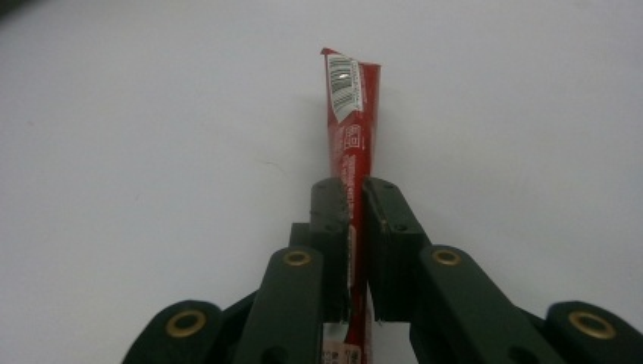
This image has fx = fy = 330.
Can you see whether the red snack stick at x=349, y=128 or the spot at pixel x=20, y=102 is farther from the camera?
The spot at pixel x=20, y=102

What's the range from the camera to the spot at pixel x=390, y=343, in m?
0.099 meters

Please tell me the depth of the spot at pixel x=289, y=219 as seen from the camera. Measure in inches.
5.1 inches

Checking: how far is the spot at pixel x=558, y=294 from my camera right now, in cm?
12.1 centimeters

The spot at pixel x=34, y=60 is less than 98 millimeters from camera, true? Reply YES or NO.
NO

